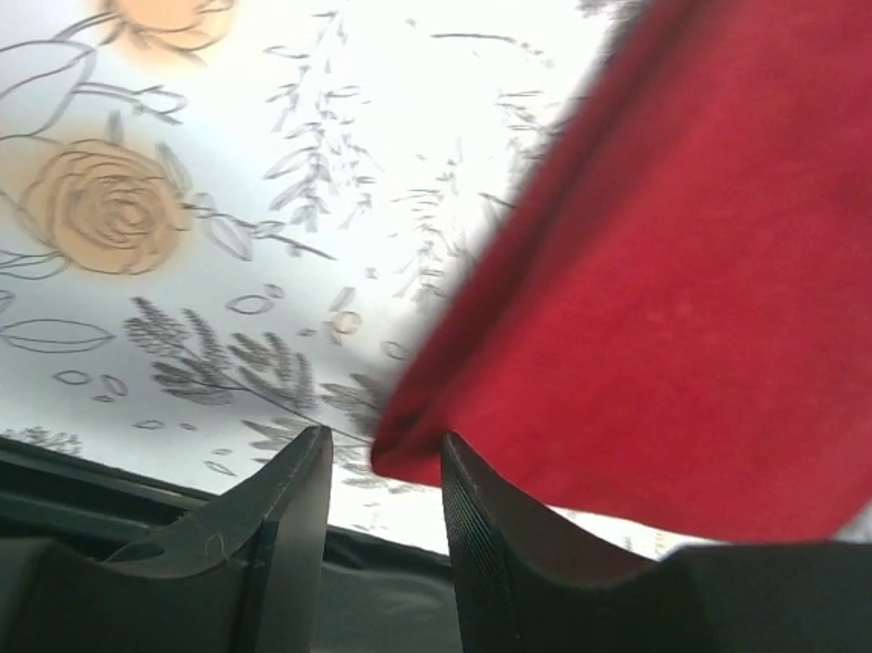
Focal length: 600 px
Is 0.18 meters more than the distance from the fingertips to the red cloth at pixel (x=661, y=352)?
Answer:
yes
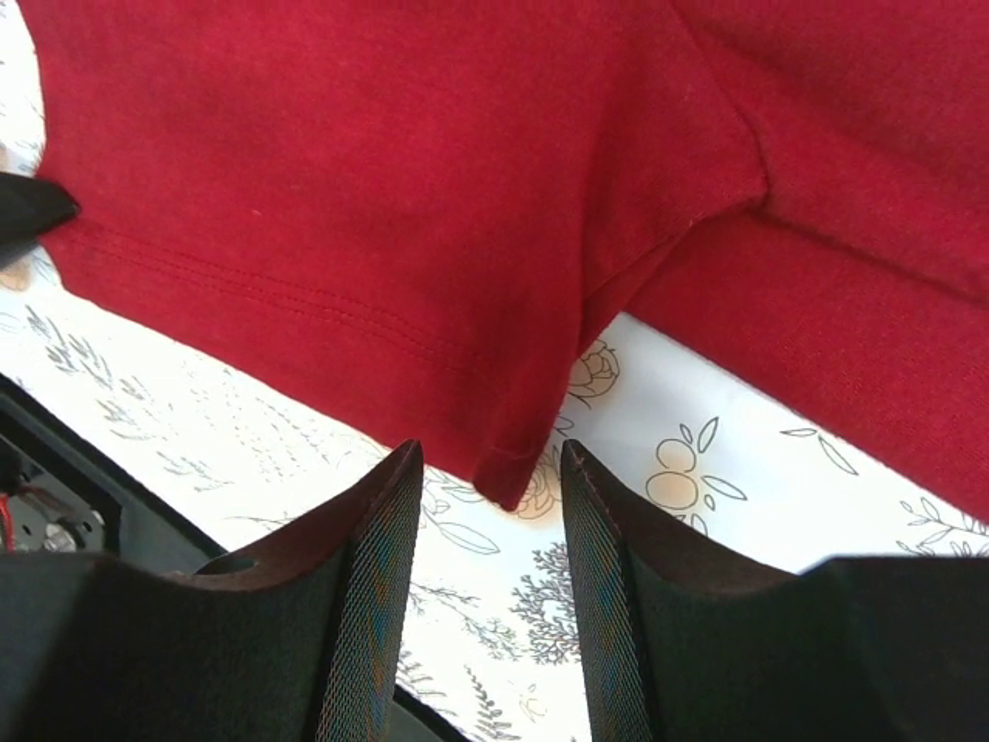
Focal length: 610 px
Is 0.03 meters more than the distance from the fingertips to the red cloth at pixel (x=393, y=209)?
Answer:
no
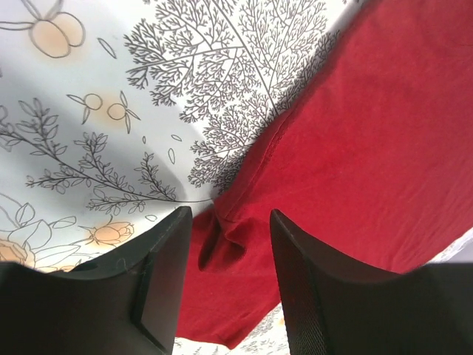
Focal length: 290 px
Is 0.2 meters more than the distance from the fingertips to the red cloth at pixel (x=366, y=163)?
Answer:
yes
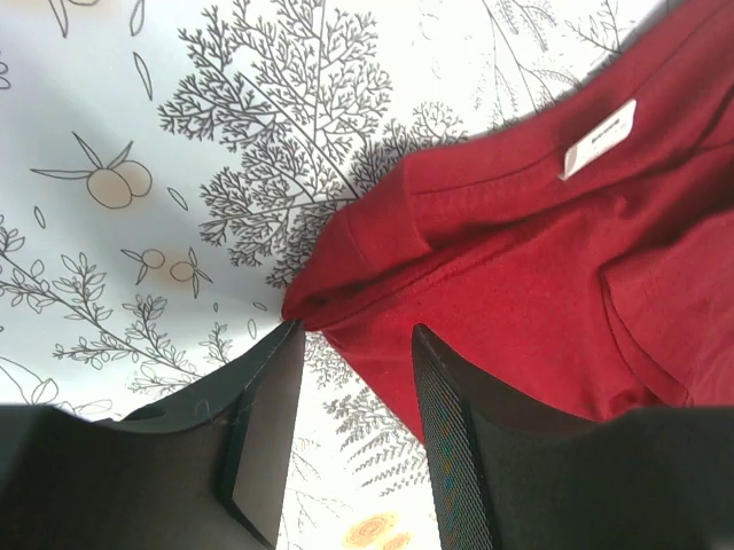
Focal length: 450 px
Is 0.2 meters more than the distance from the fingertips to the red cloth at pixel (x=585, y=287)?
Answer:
yes
